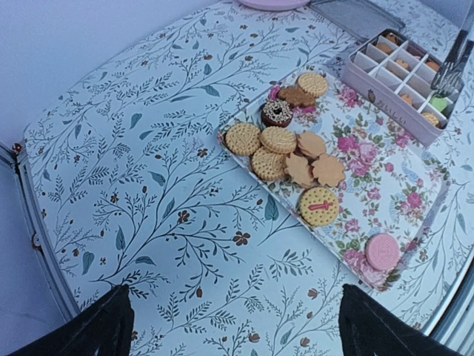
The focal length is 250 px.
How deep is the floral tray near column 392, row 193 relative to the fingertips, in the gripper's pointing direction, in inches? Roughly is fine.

roughly 7in

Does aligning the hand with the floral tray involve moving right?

yes

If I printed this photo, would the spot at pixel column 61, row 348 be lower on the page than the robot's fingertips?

yes

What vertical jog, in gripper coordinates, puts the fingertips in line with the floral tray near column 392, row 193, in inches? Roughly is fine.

2in down

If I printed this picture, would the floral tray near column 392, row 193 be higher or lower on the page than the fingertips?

higher

